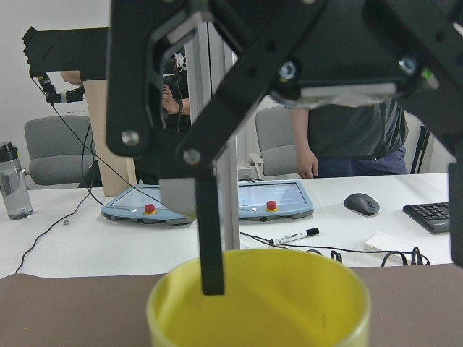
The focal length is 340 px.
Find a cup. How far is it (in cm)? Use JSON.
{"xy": [260, 303], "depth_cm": 14.5}
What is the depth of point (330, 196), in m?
1.107
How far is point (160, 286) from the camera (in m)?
0.117
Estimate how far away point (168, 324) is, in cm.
12.0
